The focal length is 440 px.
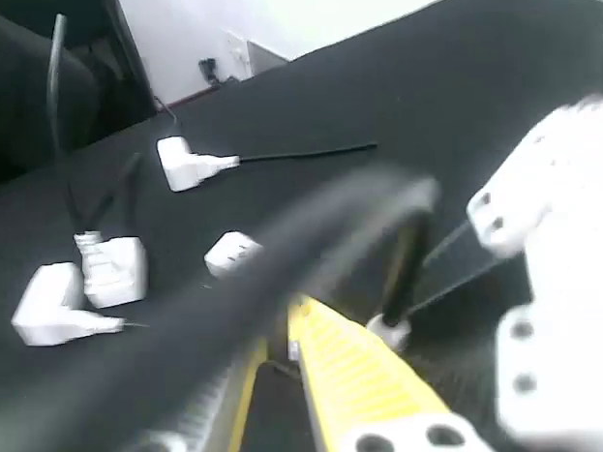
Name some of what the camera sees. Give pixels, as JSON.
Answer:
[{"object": "cable", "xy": [315, 227]}]

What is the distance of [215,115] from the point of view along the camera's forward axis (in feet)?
1.50

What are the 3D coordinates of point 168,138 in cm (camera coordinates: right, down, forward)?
(-12.4, -8.1, 40.9)

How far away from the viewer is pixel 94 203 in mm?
384

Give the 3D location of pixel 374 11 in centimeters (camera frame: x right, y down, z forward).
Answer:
(15.0, -44.5, 91.4)

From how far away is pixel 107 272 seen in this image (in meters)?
0.31

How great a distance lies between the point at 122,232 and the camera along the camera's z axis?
356mm

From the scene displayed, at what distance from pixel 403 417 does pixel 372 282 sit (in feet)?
0.71

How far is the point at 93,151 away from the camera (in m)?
0.44

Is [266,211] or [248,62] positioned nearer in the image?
[266,211]

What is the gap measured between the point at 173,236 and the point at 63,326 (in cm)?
9.9

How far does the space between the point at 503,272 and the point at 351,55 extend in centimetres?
32.3

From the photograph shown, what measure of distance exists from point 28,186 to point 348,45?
37.9 cm

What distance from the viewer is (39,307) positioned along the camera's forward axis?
0.28 metres

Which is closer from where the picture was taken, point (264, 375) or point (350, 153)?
point (264, 375)

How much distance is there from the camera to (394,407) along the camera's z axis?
0.08 metres

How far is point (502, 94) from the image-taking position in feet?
1.39
